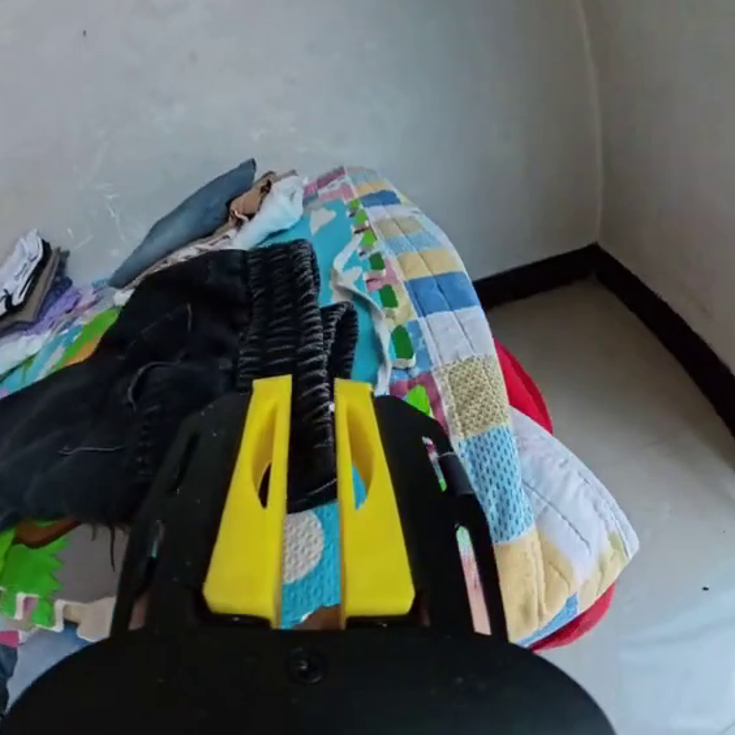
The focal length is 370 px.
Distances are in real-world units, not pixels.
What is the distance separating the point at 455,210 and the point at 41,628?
55.90 inches

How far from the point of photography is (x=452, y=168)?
43.12 inches

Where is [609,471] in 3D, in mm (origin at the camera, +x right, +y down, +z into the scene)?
(704, 281, 915)

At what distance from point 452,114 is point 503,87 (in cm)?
20.0

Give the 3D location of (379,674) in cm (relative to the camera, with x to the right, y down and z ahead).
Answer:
(0.4, 4.4, 4.2)

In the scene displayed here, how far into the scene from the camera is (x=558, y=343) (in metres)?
1.261

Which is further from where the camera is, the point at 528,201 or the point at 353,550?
the point at 528,201

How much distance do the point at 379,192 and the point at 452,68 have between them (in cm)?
58.1

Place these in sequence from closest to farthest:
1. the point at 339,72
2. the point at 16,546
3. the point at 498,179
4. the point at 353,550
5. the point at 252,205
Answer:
the point at 353,550, the point at 16,546, the point at 252,205, the point at 339,72, the point at 498,179

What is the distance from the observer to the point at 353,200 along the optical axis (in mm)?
706

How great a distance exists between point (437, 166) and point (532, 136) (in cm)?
36.6

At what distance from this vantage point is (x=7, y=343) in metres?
0.778

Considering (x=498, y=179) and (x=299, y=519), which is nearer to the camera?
(x=299, y=519)

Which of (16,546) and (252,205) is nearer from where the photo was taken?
(16,546)

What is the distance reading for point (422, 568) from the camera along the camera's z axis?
6.4 centimetres

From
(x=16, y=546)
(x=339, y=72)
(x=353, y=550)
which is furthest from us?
(x=339, y=72)

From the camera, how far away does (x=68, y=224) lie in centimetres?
92.3

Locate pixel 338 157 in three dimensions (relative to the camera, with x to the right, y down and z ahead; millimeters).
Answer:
(-70, -641, 1015)

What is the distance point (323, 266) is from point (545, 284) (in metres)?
1.237

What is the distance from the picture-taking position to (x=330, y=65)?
2.731 ft

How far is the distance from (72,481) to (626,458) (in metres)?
1.247

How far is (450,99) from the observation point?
3.107 feet

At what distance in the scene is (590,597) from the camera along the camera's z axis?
223 mm
